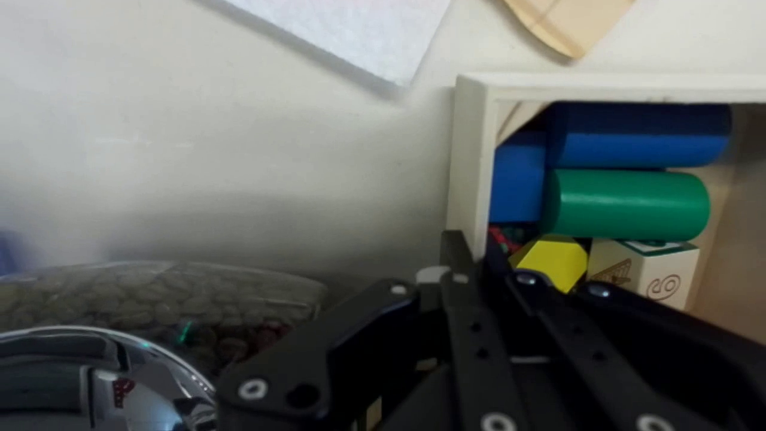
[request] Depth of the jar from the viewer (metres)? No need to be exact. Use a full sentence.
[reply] The jar appears at a camera distance of 0.16 metres.
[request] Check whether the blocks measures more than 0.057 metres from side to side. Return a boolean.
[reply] False
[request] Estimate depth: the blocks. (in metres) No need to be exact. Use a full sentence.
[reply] The z-distance from the camera to the blocks is 0.17 metres.
